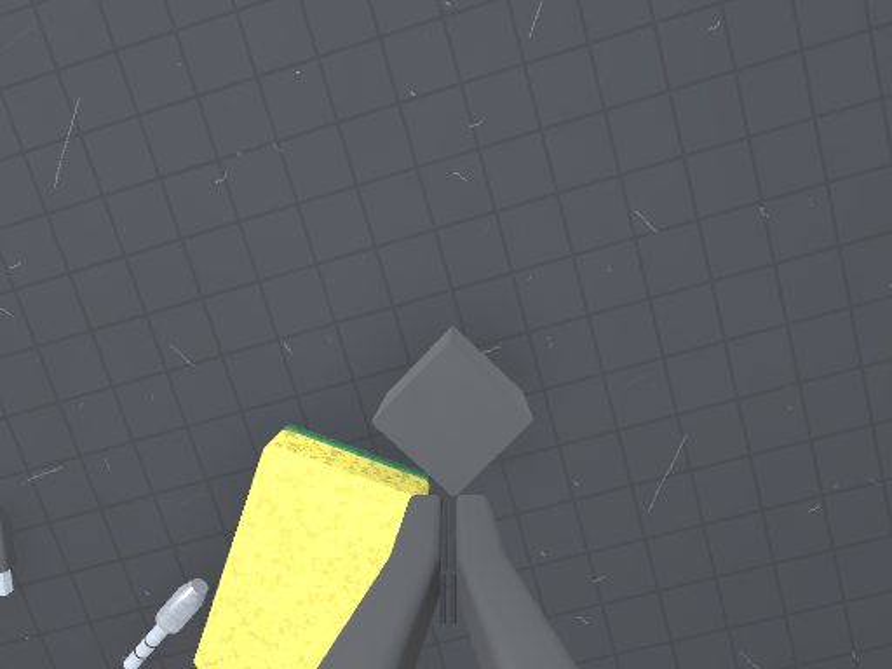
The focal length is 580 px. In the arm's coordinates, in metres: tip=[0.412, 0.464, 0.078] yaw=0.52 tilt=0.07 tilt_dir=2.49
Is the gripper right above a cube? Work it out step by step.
Cube: pixel (453, 412)
Spot straight below the gripper: (456, 403)
Error right in the picture ≈ -0.001 m
Error up in the picture ≈ -0.003 m
Picture right, in the arm's axes = (cos(yaw), sin(yaw)) = (cos(0.52), sin(0.52)) = (0.868, 0.497)
Picture up, in the arm's axes = (-sin(yaw), cos(yaw)) = (-0.497, 0.868)
Move = error right × picture right + error up × picture up = -0.001 × (0.868, 0.497) + (-0.003) × (-0.497, 0.868) = (0.001, -0.003) m
Goal = tip + move = (0.412, 0.464) + (0.001, -0.003) = (0.413, 0.461) m
Distance to move = √(0.001² + (-0.003)²) = 0.003 m
Lined up (within 0.02 m)? 0.003 < 0.02, so yes
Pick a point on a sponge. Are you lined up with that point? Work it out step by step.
Sponge: pixel (304, 551)
Spot straight below the gripper: (456, 403)
Error right in the picture ≈ -0.059 m
Error up in the picture ≈ -0.062 m
Picture right, in the arm's axes = (cos(yaw), sin(yaw)) = (cos(0.52), sin(0.52)) = (0.868, 0.497)
Picture up, in the arm's axes = (-sin(yaw), cos(yaw)) = (-0.497, 0.868)
Move = error right × picture right + error up × picture up = -0.059 × (0.868, 0.497) + (-0.062) × (-0.497, 0.868) = (-0.020, -0.083) m
Goal = tip + move = (0.412, 0.464) + (-0.020, -0.083) = (0.392, 0.381) m
Distance to move = √((-0.020)² + (-0.083)²) = 0.085 m
Lined up (within 0.02 m)? 0.085 ≥ 0.02, so no
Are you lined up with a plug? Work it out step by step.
Plug: pixel (169, 619)
Spot straight below the gripper: (456, 403)
Error right in the picture ≈ -0.121 m
Error up in the picture ≈ -0.103 m
Picture right, in the arm's axes = (cos(yaw), sin(yaw)) = (cos(0.52), sin(0.52)) = (0.868, 0.497)
Picture up, in the arm's axes = (-sin(yaw), cos(yaw)) = (-0.497, 0.868)
Move = error right × picture right + error up × picture up = -0.121 × (0.868, 0.497) + (-0.103) × (-0.497, 0.868) = (-0.054, -0.150) m
Goal = tip + move = (0.412, 0.464) + (-0.054, -0.150) = (0.358, 0.314) m
Distance to move = √((-0.054)² + (-0.150)²) = 0.159 m
Lined up (within 0.02 m)? 0.159 ≥ 0.02, so no
